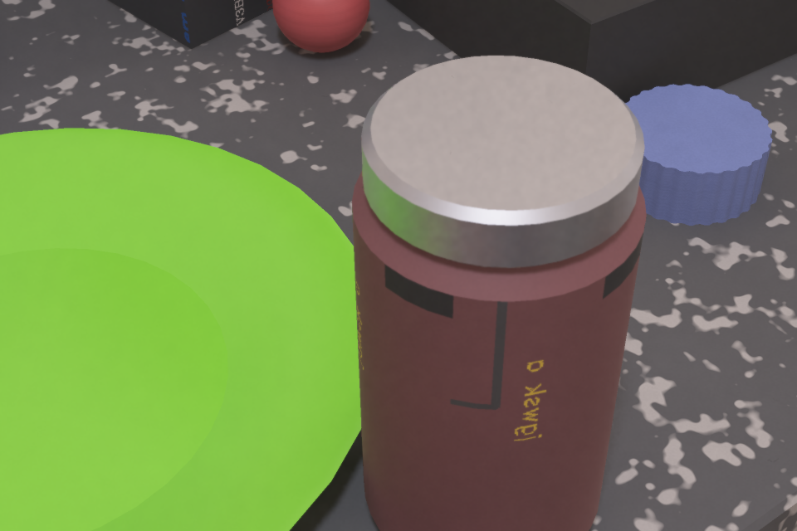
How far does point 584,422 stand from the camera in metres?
0.28

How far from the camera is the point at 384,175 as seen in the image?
0.25 meters

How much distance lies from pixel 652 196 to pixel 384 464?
170mm

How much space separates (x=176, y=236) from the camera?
0.41m

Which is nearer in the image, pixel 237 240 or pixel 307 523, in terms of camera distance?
pixel 307 523

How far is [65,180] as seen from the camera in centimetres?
42.8

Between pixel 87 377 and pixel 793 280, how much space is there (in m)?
0.23

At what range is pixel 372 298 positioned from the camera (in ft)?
0.89

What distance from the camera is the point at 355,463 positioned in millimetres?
351

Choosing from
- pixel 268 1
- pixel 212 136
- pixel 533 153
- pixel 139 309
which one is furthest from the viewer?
pixel 268 1

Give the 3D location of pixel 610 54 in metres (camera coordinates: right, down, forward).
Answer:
(0.076, -0.076, 0.441)

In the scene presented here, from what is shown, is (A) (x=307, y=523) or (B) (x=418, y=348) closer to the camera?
(B) (x=418, y=348)

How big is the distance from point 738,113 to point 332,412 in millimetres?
195

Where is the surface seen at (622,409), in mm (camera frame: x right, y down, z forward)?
(66, 43, 365)

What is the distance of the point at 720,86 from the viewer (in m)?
0.49

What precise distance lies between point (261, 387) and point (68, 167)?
0.12 meters

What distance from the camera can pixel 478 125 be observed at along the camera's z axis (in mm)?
260
